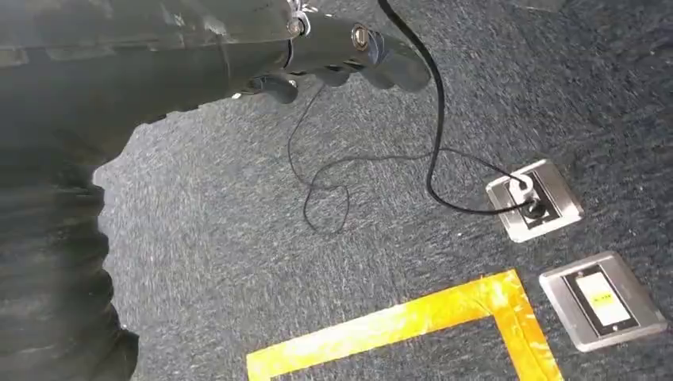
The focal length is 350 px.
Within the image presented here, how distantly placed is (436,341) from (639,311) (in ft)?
0.988

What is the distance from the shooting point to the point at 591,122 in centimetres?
59.4

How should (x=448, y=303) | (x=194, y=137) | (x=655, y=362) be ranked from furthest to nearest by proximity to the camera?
(x=194, y=137), (x=448, y=303), (x=655, y=362)

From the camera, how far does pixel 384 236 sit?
28.55 inches

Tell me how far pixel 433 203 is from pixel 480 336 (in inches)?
9.96

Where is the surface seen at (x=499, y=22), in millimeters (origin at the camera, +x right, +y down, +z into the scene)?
(353, -366, 736)

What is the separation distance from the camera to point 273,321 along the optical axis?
0.804 m

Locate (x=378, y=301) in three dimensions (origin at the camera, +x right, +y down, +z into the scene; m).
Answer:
(0.087, 0.219, 0.691)

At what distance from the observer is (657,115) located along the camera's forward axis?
0.551m

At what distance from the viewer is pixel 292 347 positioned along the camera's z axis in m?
0.758

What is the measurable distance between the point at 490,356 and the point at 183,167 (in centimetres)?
103.5

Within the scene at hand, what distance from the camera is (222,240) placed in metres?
0.969

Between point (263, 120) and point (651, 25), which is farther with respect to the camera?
point (263, 120)

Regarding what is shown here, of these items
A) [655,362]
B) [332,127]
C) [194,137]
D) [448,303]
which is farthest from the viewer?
[194,137]

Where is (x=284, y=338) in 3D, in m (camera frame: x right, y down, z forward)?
(-0.115, 0.331, 0.776)

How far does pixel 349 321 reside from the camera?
0.709m

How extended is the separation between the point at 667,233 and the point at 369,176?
1.670ft

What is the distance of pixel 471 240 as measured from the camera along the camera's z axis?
2.086 ft

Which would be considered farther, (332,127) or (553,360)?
(332,127)

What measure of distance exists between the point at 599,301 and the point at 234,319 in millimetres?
757

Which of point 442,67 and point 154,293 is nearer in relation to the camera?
point 442,67

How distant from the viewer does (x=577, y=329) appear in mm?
521

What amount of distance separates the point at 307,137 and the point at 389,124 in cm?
23.2
